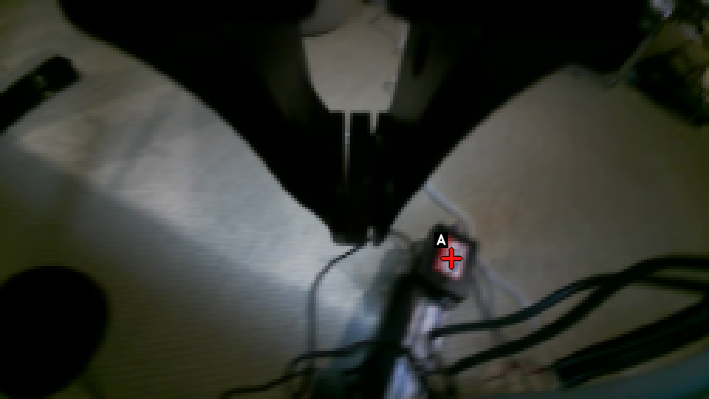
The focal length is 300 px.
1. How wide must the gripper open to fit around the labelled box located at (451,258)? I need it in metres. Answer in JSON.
{"answer_m": 0.089}
